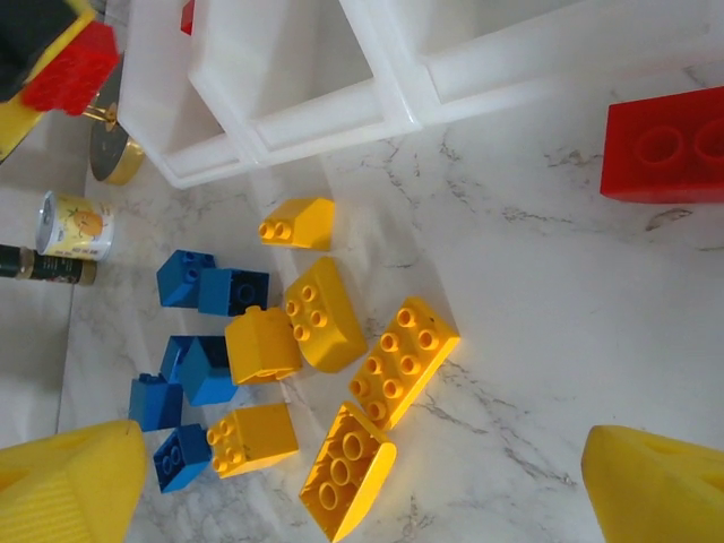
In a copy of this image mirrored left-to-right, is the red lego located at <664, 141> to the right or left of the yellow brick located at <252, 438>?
left
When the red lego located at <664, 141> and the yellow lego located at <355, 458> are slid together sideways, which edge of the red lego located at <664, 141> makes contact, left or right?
left
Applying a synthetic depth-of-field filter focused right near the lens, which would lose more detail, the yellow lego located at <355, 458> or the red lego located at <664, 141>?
the yellow lego
